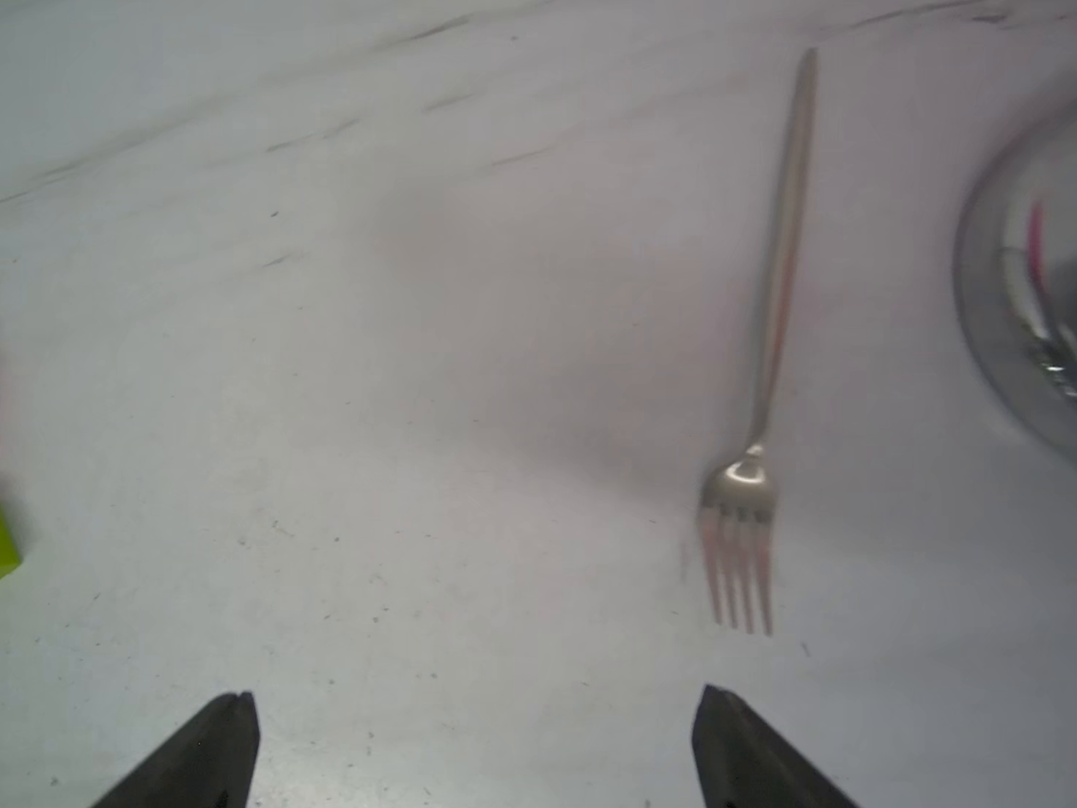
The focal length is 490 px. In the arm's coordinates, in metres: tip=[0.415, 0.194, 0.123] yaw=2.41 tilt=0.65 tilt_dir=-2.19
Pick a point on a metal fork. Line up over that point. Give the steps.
Metal fork: pixel (733, 518)
Spot straight below the gripper: (496, 625)
Error right in the image ≈ 0.093 m
Error up in the image ≈ 0.040 m
Image right, in the arm's axes = (cos(yaw), sin(yaw)) = (cos(2.41), sin(2.41)) = (-0.744, 0.668)
Image up, in the arm's axes = (-sin(yaw), cos(yaw)) = (-0.668, -0.744)
Move = error right * image right + error up * image up = 0.093 * (-0.744, 0.668) + 0.040 * (-0.668, -0.744) = (-0.096, 0.032) m
Target = tip + move = (0.415, 0.194) + (-0.096, 0.032) = (0.319, 0.226) m
Distance to move = sqrt((-0.096)^2 + 0.032^2) = 0.101 m
Lined up to begin with (within 0.02 m)? 0.101 >= 0.02, so no
